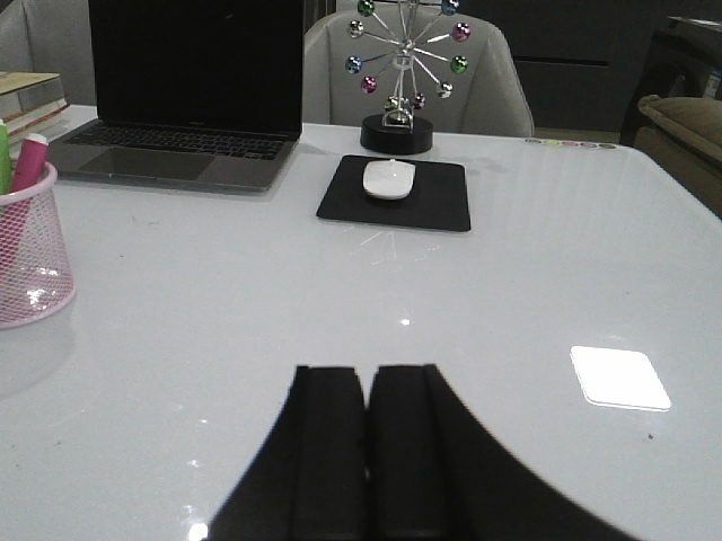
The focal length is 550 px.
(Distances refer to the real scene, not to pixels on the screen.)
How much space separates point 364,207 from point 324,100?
483mm

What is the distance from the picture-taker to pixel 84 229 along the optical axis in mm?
534

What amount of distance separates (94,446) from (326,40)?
0.860 meters

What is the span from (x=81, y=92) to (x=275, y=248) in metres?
0.882

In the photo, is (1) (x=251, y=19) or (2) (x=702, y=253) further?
(1) (x=251, y=19)

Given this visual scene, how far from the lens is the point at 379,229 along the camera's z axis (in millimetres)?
569

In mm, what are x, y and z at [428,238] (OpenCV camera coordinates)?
(71, -19, 556)

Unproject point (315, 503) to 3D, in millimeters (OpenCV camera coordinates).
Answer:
(-6, 34, 78)

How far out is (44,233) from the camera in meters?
0.394

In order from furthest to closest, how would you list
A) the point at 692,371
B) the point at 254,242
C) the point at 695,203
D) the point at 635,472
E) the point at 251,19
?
1. the point at 251,19
2. the point at 695,203
3. the point at 254,242
4. the point at 692,371
5. the point at 635,472

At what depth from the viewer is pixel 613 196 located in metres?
0.679

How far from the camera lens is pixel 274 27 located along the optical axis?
0.757 metres

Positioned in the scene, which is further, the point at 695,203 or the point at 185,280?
the point at 695,203

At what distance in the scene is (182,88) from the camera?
79.5 cm

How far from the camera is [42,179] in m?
0.406

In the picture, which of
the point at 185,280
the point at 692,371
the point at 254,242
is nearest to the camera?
the point at 692,371

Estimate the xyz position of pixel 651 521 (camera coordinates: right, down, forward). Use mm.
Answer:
(150, 135, 286)

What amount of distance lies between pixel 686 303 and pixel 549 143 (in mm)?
435

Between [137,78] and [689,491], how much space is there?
2.607ft

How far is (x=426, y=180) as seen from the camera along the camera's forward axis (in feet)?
2.258

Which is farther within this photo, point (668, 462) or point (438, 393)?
point (668, 462)

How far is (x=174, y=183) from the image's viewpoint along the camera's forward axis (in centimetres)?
63.3

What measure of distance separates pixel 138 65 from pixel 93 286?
0.461 meters
